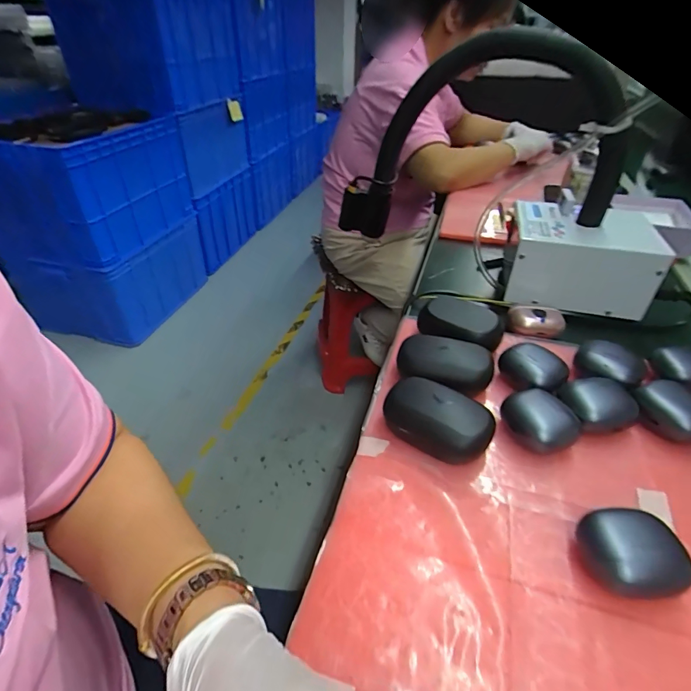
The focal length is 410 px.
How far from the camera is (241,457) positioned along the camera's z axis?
46.41 inches

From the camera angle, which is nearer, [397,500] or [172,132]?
[397,500]

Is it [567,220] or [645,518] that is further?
[567,220]

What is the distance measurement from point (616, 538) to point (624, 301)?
30.6 centimetres

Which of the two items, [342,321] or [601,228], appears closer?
[601,228]

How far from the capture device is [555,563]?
26.0 centimetres

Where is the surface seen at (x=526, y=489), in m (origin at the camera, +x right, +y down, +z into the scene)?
(0.134, 0.106, 0.300)

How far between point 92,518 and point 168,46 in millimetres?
1722

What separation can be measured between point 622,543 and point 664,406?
5.84 inches

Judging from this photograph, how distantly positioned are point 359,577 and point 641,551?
166 mm

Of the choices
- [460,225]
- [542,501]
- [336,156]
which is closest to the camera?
[542,501]

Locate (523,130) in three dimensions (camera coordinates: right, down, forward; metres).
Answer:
(0.396, -0.479, 0.904)

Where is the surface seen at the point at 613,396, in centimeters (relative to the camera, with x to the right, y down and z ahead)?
(22.2, 4.2, 33.6)

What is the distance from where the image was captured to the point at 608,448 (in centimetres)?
32.8

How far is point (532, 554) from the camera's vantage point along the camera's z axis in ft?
0.867

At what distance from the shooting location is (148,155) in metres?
1.409

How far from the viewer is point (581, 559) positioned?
0.827ft

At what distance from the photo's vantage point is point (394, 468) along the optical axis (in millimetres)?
316

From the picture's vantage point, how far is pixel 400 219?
105.0 cm

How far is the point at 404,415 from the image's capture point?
0.321 metres

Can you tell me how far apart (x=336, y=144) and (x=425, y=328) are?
821mm

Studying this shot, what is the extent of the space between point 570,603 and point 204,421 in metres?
1.188

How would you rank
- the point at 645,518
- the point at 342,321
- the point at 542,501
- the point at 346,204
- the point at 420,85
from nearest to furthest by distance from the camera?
the point at 645,518 → the point at 542,501 → the point at 420,85 → the point at 346,204 → the point at 342,321
